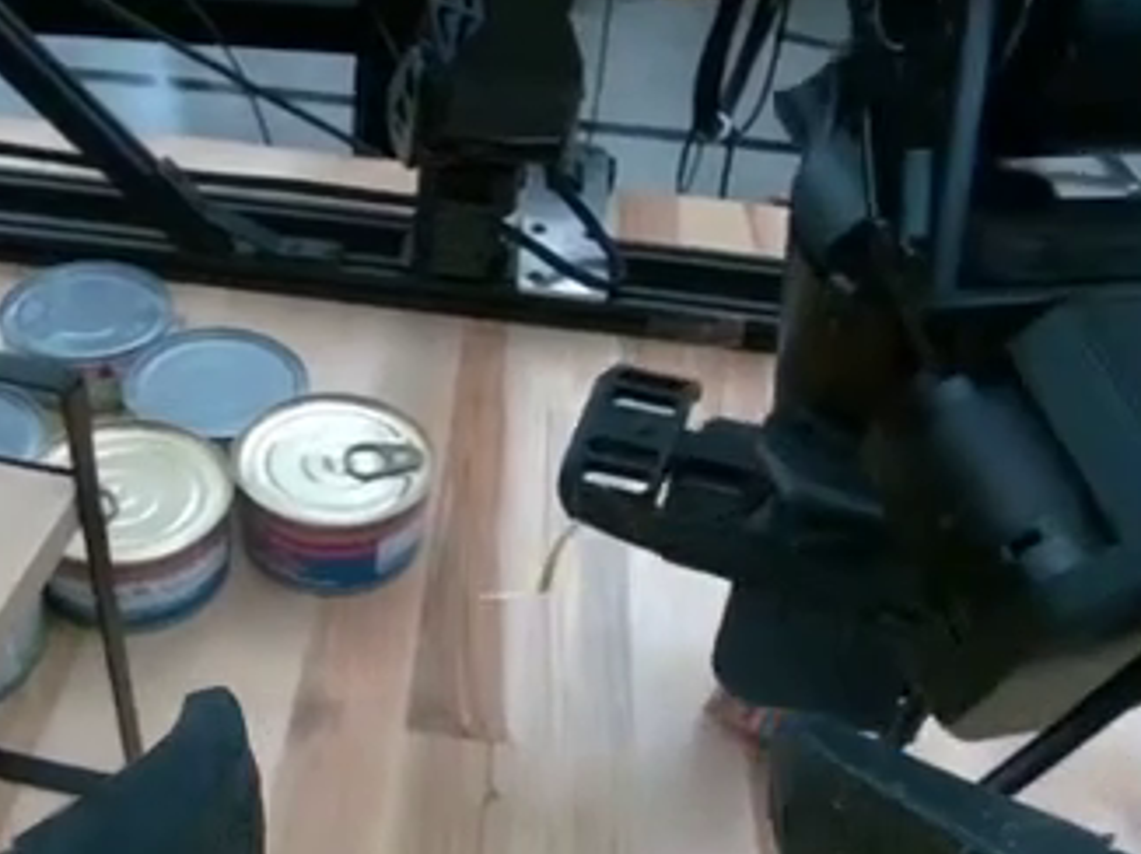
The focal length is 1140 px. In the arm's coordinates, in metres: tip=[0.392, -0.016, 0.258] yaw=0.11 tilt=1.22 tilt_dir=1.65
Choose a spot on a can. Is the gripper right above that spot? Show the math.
Can: at (334, 460)
Where the gripper would land: below the image
Error right in the image ≈ -0.032 m
Error up in the image ≈ 0.318 m
Image right, in the arm's axes = (cos(yaw), sin(yaw)) = (cos(0.11), sin(0.11)) = (0.994, 0.110)
Image up, in the arm's axes = (-sin(yaw), cos(yaw)) = (-0.110, 0.994)
Move = error right × image right + error up × image up = -0.032 × (0.994, 0.110) + 0.318 × (-0.110, 0.994) = (-0.067, 0.313) m
Goal = tip + move = (0.392, -0.016) + (-0.067, 0.313) = (0.325, 0.297) m
Distance to move = √((-0.067)² + 0.313²) = 0.320 m
Lined up (within 0.02 m)? 0.320 ≥ 0.02, so no
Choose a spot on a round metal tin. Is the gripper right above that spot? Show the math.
Round metal tin: at (211, 376)
Where the gripper would land: below the image
Error right in the image ≈ -0.092 m
Error up in the image ≈ 0.384 m
Image right, in the arm's axes = (cos(yaw), sin(yaw)) = (cos(0.11), sin(0.11)) = (0.994, 0.110)
Image up, in the arm's axes = (-sin(yaw), cos(yaw)) = (-0.110, 0.994)
Move = error right × image right + error up × image up = -0.092 × (0.994, 0.110) + 0.384 × (-0.110, 0.994) = (-0.134, 0.372) m
Goal = tip + move = (0.392, -0.016) + (-0.134, 0.372) = (0.258, 0.356) m
Distance to move = √((-0.134)² + 0.372²) = 0.395 m
Lined up (within 0.02 m)? 0.395 ≥ 0.02, so no
